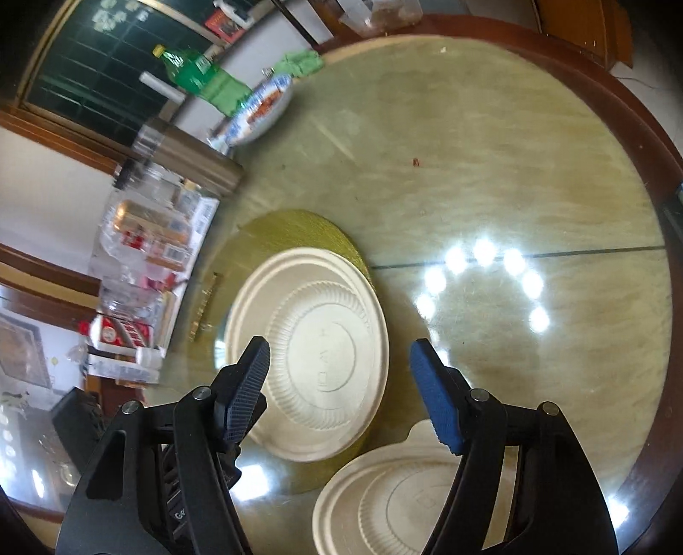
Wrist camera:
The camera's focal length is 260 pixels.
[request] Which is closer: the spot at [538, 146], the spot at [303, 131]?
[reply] The spot at [538, 146]
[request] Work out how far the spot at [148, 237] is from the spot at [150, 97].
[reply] About 52.5 inches
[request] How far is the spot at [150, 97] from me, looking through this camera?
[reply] About 36.7 inches
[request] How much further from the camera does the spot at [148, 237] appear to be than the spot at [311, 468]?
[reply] About 6.9 inches
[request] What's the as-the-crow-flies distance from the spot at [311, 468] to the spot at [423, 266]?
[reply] About 8.3 inches
